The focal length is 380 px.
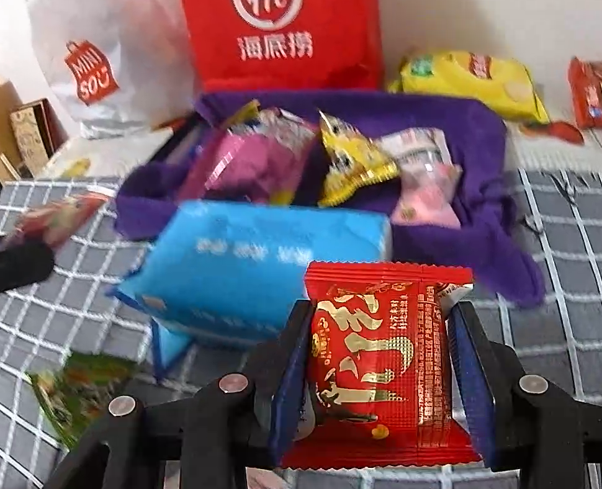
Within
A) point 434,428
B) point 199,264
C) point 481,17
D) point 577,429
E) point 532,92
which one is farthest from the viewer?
point 481,17

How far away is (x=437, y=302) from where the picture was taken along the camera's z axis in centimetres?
10.3

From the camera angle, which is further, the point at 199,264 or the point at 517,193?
the point at 517,193

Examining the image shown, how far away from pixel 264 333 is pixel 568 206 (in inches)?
10.58

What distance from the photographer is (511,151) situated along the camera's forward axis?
34.0 centimetres

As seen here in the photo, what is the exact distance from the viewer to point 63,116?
75.4cm

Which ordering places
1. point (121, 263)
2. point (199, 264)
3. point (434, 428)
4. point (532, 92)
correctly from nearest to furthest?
1. point (434, 428)
2. point (199, 264)
3. point (121, 263)
4. point (532, 92)

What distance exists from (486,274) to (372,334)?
178 millimetres

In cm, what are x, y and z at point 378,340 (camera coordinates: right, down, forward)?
(2.0, 2.6, 9.9)

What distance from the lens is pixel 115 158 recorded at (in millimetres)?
468

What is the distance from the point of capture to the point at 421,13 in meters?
0.431

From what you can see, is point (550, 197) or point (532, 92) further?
point (532, 92)

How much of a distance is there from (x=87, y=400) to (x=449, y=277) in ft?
0.774

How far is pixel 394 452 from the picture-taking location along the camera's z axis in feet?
0.291

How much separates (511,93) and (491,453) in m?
0.422

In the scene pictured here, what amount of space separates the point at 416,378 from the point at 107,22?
0.500 meters

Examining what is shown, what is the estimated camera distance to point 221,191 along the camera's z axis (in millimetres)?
284

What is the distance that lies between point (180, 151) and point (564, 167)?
0.417 meters

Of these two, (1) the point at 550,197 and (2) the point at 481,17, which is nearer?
(1) the point at 550,197

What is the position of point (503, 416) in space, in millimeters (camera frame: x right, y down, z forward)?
(40, 37, 66)

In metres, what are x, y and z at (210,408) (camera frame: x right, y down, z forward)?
(-0.021, 0.035, 0.075)

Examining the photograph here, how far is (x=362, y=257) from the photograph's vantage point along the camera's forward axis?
8.38 inches

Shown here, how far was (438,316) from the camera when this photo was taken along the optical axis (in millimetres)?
100
